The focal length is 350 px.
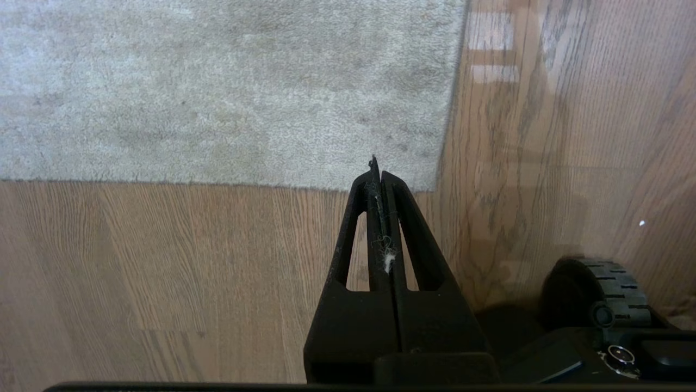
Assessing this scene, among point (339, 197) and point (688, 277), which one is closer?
point (339, 197)

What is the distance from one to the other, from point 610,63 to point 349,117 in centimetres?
32.6

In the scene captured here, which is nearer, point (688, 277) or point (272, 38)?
point (272, 38)

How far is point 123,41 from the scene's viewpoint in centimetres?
41.8

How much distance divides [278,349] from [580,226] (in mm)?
533

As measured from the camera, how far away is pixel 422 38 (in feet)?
1.337

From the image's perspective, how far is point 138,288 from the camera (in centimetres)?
58.7

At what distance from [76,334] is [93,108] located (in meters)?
0.438

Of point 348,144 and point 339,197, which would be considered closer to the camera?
point 348,144

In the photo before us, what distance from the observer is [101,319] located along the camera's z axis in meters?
0.621

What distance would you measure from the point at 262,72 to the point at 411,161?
218mm

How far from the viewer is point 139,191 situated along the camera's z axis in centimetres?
50.8

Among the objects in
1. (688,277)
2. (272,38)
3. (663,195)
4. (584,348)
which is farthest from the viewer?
(688,277)

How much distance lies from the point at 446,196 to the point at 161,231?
1.407ft

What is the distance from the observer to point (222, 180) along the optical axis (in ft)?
1.597

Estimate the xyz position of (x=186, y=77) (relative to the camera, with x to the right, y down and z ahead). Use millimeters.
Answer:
(-201, -154, 432)

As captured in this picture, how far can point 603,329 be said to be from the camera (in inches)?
14.74

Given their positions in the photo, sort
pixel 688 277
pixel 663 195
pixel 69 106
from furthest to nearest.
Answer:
pixel 688 277 → pixel 663 195 → pixel 69 106

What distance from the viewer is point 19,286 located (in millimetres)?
599

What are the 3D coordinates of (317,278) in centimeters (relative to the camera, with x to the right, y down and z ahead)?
(-4.9, 12.2, 56.4)

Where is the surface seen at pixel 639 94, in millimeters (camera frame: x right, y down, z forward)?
(368, -136, 440)

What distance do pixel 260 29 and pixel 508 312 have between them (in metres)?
0.524

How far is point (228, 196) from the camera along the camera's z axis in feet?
1.657
